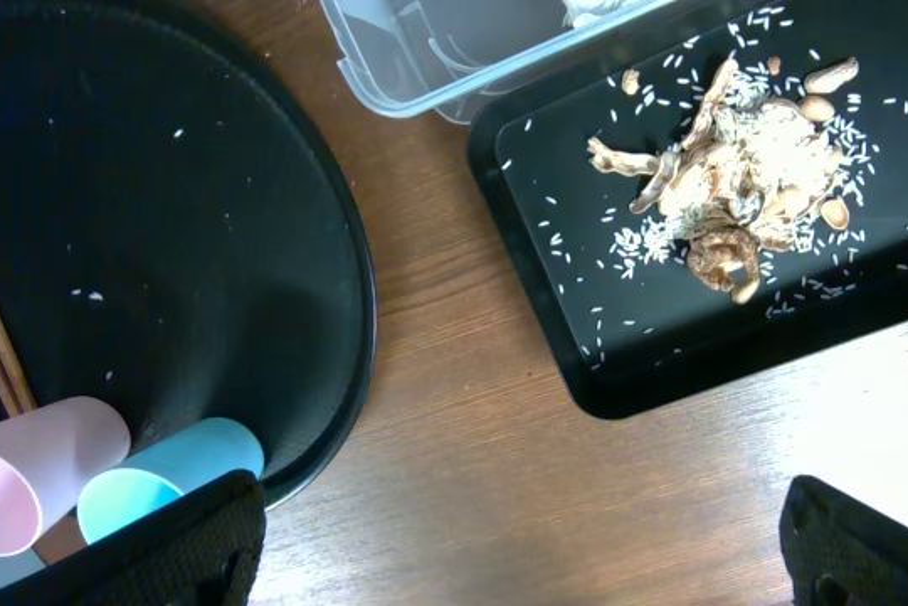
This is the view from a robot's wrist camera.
**Question:** Check: the blue cup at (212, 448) lies to the left of the end effector?
**Answer:** yep

**Question:** Is the round black tray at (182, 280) left or right of the gripper, and by how much? Answer in centimetres. Number only. Count right as positive.
**Answer:** -22.2

**Question:** Is the round black tray beyond where the jaws end up after a 58 centimeters advance along their pointing direction?
**Answer:** nope

**Question:** Question for the scene: gripper goes 8 centimeters ahead in its facing direction — is the blue cup still beyond it?
**Answer:** yep

